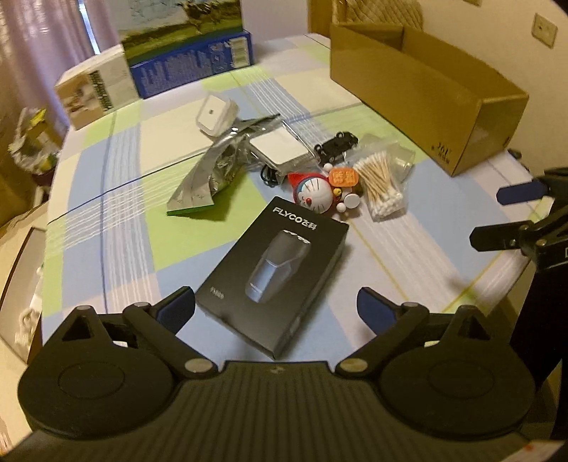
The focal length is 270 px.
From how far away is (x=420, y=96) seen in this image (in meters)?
0.31

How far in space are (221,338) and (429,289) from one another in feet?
0.70

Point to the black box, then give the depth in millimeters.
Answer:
(273, 281), 210 millimeters

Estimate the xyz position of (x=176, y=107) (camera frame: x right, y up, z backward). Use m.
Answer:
(-0.203, 0.241, -0.476)

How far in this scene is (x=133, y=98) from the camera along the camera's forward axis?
51.0 cm

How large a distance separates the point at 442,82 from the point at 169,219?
395 millimetres

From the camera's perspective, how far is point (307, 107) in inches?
17.31

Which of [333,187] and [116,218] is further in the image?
[116,218]

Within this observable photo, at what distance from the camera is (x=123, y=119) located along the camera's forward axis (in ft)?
1.56

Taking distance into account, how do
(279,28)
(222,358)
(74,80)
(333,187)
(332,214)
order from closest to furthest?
(222,358), (333,187), (332,214), (74,80), (279,28)

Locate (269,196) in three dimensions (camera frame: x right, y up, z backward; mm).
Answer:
(-8, 36, -325)

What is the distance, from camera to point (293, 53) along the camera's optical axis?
605 mm

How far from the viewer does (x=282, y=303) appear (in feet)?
0.65

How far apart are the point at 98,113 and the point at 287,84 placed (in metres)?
0.45

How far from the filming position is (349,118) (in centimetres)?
41.7

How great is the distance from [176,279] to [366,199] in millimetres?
233

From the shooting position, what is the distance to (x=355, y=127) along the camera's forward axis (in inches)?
15.83

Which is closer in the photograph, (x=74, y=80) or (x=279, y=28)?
(x=74, y=80)
